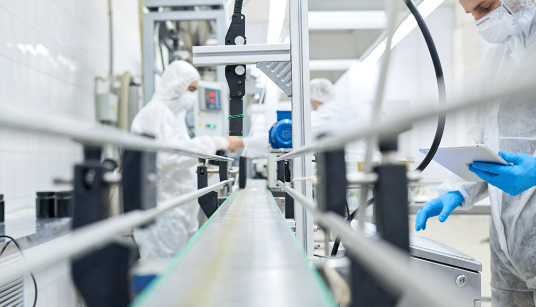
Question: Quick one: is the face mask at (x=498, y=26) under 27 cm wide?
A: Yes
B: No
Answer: A

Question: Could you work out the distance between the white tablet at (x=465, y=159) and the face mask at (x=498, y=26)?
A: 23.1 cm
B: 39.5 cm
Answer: B

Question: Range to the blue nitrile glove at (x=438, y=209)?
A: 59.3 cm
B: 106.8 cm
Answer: B

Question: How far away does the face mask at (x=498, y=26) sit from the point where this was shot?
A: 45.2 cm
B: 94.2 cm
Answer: B

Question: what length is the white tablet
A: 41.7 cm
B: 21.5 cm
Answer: B

